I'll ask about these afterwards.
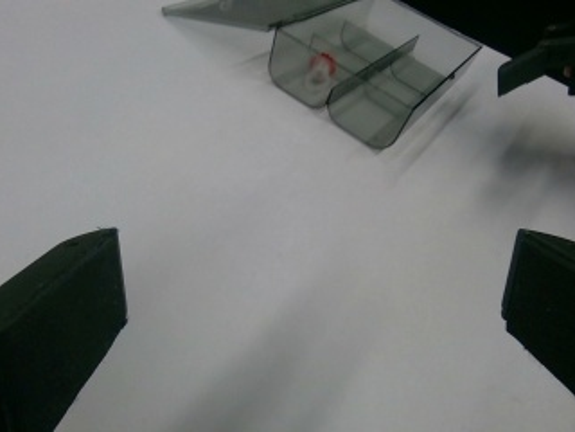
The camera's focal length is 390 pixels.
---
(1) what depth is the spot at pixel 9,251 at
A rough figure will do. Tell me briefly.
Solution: About 0.18 m from the camera.
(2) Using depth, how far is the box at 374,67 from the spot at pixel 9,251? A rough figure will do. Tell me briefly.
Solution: 0.31 m or so.
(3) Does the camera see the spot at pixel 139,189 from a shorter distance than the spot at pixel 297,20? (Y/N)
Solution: Y
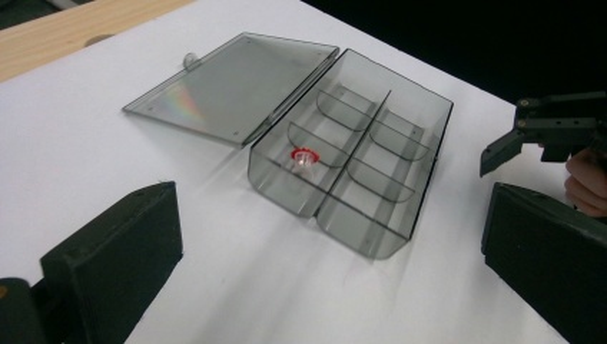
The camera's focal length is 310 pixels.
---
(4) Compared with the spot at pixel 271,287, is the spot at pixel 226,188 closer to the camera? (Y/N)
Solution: N
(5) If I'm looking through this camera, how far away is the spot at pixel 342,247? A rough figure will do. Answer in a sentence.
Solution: It's 0.24 m away.
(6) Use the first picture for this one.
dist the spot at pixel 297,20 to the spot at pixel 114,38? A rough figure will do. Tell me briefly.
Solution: Somewhere around 0.15 m.
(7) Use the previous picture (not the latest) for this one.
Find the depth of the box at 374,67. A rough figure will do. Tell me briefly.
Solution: Around 0.35 m.
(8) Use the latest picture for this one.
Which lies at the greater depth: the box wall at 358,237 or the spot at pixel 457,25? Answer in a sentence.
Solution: The spot at pixel 457,25, it's more distant.
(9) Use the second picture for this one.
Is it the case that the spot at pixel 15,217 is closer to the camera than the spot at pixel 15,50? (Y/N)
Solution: Y
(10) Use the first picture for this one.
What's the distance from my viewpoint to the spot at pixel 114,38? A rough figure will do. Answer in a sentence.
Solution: I'd say 0.31 m.
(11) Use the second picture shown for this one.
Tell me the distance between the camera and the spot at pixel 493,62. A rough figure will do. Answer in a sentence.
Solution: It's 0.48 m away.
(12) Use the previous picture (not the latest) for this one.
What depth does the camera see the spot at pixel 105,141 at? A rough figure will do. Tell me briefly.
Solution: Estimated at 0.24 m.
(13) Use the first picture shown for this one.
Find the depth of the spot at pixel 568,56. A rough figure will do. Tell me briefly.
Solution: Estimated at 0.30 m.
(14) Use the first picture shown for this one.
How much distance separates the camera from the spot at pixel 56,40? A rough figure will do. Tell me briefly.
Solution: Estimated at 0.29 m.
